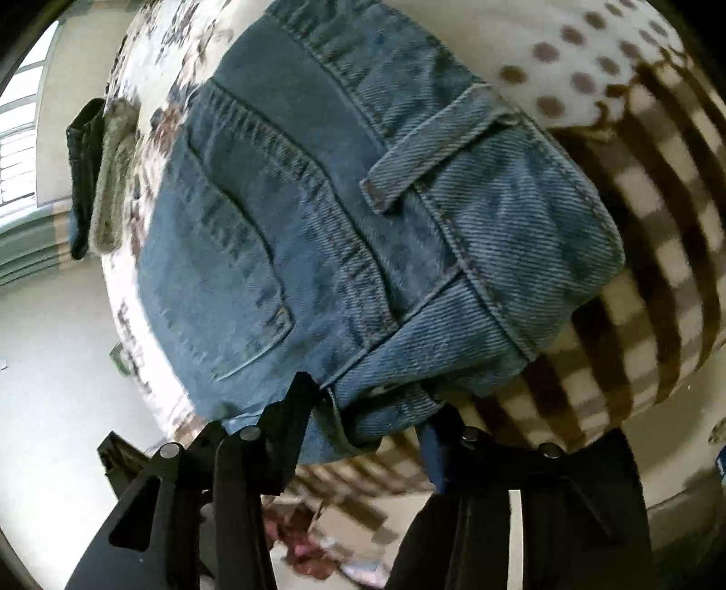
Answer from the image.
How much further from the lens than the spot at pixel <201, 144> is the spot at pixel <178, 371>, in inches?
Around 4.1 in, I think.
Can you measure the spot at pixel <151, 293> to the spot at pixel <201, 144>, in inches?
Somewhere around 6.8 in.
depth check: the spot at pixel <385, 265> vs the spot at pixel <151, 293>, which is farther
The spot at pixel <151, 293>, it's more distant.
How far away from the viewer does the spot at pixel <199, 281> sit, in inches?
The depth is 6.3 in.
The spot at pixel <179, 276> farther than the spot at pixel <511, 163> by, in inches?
I'd say 4.5 in.
